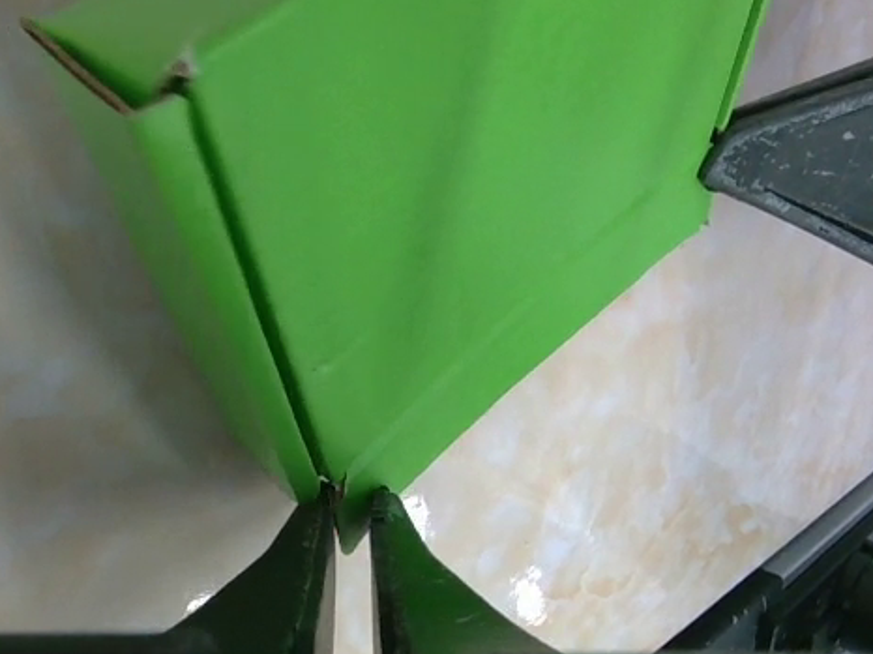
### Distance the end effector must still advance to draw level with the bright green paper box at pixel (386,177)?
0.006 m.

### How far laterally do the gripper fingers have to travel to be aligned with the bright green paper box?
Right by 0.004 m.

